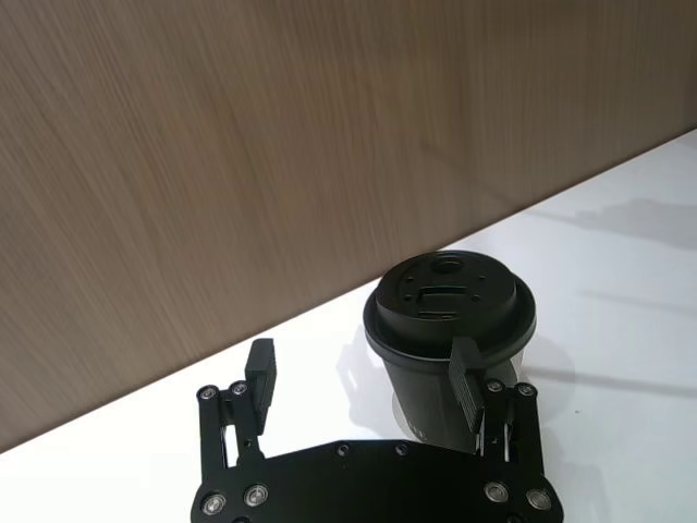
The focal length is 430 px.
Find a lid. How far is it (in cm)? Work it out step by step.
Location: (439, 296)
Edge pixels: (366, 306), (534, 309)
Apparent span = sqrt((534 - 366)**2 + (309 - 306)**2) = 168 px
True span ~ 8.2 cm
Distance = focal length * true span / apparent span = 430 * 8.2 / 168 = 21.0 cm
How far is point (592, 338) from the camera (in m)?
0.300
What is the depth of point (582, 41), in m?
0.416
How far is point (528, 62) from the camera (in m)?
0.396
